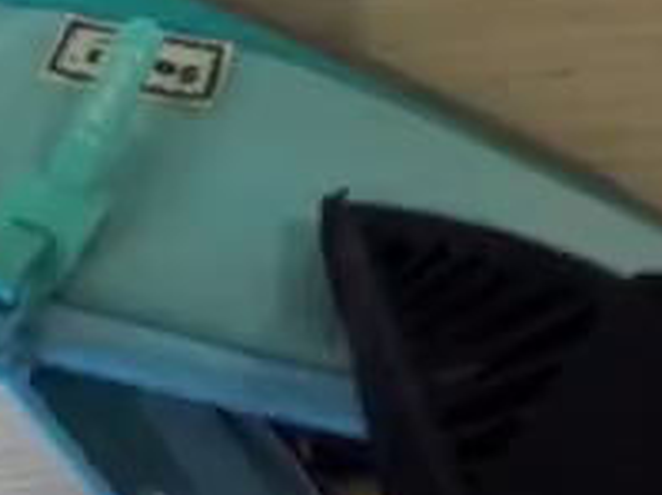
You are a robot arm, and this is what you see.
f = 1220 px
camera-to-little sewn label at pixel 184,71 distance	235mm
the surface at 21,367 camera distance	209mm
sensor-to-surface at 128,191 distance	220mm
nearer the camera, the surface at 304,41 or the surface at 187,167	the surface at 187,167
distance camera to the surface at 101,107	222mm
